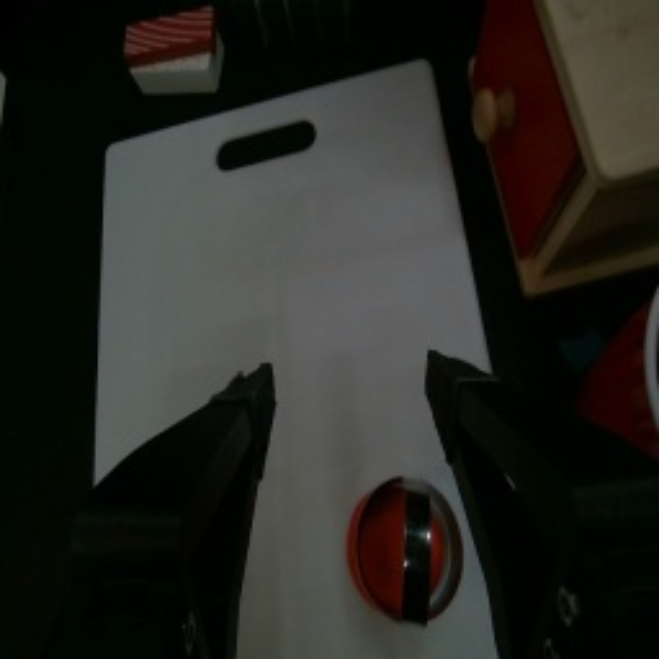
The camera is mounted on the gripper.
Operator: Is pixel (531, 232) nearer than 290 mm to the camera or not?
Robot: yes
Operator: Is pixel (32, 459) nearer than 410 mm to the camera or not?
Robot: yes
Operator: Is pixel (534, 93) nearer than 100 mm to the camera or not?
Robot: no
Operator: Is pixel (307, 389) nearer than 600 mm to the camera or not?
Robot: yes
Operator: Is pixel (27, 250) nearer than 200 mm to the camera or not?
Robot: no
